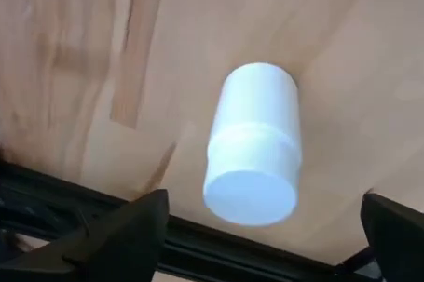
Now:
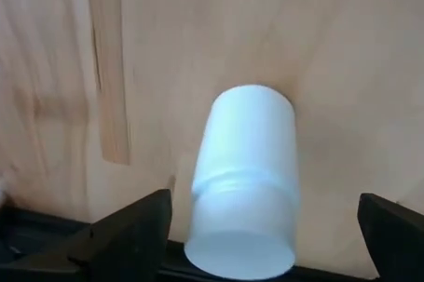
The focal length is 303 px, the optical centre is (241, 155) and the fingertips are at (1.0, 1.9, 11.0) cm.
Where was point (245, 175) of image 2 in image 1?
[260, 131]
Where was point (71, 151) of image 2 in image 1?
[79, 106]
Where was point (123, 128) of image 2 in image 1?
[137, 90]
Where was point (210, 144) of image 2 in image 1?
[225, 108]
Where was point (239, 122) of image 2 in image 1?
[255, 91]
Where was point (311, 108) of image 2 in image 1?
[315, 92]
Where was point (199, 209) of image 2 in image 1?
[216, 157]
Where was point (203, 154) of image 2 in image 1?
[219, 114]
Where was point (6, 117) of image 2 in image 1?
[23, 63]
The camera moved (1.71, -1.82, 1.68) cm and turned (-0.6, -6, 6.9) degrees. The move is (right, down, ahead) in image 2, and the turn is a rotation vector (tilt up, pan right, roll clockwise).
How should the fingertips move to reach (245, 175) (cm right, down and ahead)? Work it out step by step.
Match in image 1: (260, 131)
Lens distortion: small
With the camera's turn undone = (260, 131) rotated by (0.6, 6, -6.9) degrees = (289, 123)
Disparity in y = 123 - 175 = -52 px
Pixels from centre = 123 - 155 = -32 px
Depth = (focal length * move down - pixels from centre * move ahead) / disparity = (303 * (-1.82) - (-32) * 1.68) / (-52) = (-551.46 - (-53.76)) / (-52) = -497.7 / (-52) = 9.6 cm
Right of the camera = (x - centre x) * depth / focal length = (245 - 241) * 9.6 / 303 = 0.1 cm
Down from the camera = (y - centre y) * depth / focal length = (175 - 155) * 9.6 / 303 = 0.6 cm
From the fingertips = (right, down, depth) - fingertips = (0.1, 0.6, 9.6) - (1.0, 1.9, 11.0) = (-0.9, -1.3, -1.4) cm
Would closing now pinch that exact spot? maybe
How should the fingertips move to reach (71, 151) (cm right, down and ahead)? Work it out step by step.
Match in image 1: (79, 106)
Lens distortion: small
With the camera's turn undone = (79, 106) rotated by (0.6, 6, -6.9) degrees = (113, 122)
Disparity in x = 113 - 71 = 42 px
Pixels from centre = 113 - 241 = -128 px
Depth = (focal length * move right - pixels from centre * move ahead) / disparity = (303 * 1.71 - (-128) * 1.68) / 42 = (518.13 - (-215.04)) / 42 = 733.17 / 42 = 17.5 cm
Right of the camera = (x - centre x) * depth / focal length = (71 - 241) * 17.5 / 303 = -9.8 cm
Down from the camera = (y - centre y) * depth / focal length = (151 - 155) * 17.5 / 303 = -0.2 cm
From the fingertips = (right, down, depth) - fingertips = (-9.8, -0.2, 17.5) - (1.0, 1.9, 11.0) = (-10.8, -2.1, 6.5) cm
Would closing now pinch that exact spot? no
